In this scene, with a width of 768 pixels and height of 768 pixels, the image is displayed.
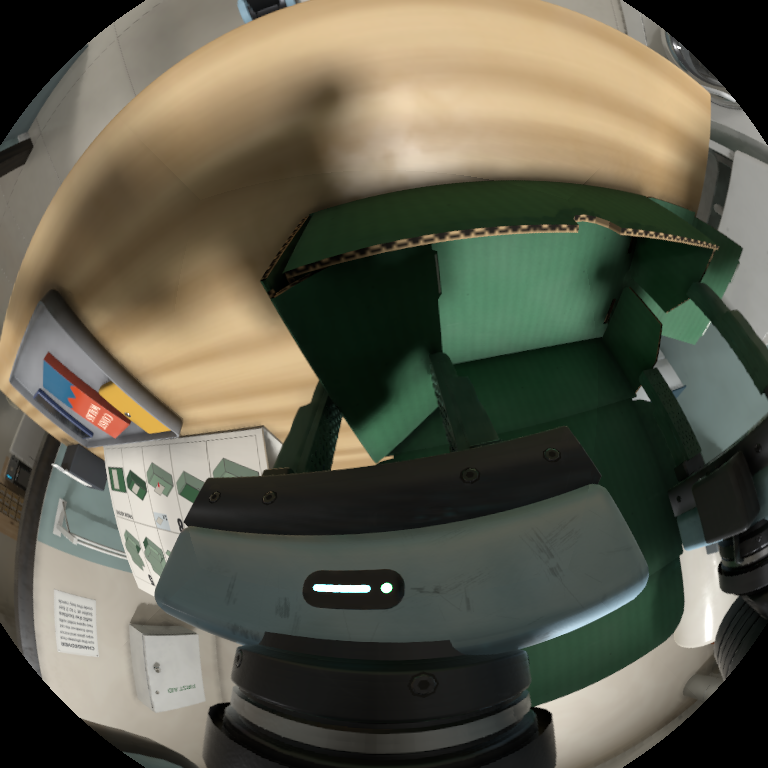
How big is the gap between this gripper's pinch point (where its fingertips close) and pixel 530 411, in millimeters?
109

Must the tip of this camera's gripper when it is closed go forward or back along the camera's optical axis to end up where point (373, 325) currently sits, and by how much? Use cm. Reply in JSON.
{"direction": "back", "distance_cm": 4.6}

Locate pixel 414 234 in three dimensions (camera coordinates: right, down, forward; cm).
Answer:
(0.9, -4.3, 7.0)

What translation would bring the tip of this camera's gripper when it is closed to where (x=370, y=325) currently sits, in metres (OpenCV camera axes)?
(-0.006, -0.020, -0.047)

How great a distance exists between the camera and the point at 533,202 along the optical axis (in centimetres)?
7.7

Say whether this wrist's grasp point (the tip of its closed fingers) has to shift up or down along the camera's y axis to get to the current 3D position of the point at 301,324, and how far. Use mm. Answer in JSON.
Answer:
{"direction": "up", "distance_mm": 17}

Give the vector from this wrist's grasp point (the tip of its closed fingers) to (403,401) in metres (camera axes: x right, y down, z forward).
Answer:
(0.010, 0.013, 0.001)

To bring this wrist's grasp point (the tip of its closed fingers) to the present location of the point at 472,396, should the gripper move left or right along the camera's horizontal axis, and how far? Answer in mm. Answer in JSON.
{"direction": "right", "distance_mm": 34}

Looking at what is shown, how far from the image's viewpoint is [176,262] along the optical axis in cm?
12.3

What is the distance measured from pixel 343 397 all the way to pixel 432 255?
0.07 m

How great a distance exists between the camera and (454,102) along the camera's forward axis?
2.89 inches

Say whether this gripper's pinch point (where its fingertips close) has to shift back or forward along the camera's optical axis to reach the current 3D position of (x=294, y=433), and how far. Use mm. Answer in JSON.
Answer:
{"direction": "back", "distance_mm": 45}

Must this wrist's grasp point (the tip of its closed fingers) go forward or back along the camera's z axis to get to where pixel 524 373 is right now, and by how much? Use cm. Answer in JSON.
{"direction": "forward", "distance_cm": 4.2}

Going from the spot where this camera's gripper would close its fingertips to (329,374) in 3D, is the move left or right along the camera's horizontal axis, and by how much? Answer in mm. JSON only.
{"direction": "left", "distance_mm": 22}

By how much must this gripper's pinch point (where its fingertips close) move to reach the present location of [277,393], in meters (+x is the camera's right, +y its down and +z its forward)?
(-0.097, 0.011, 0.081)

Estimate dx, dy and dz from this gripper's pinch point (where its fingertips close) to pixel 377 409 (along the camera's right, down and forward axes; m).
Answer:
(-0.004, 0.016, -0.012)

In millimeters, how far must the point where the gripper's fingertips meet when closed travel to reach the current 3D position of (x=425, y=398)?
33

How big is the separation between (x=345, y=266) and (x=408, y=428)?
12.0 cm

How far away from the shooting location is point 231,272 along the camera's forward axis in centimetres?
13.7

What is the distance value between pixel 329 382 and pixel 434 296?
0.205 feet
